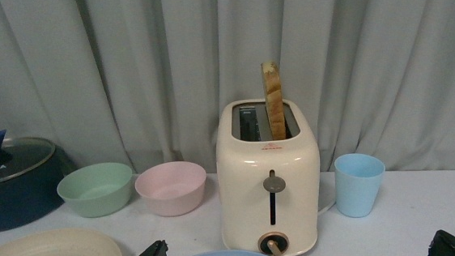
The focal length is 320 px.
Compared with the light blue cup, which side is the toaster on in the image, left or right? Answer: left
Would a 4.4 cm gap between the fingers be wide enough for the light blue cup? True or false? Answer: false
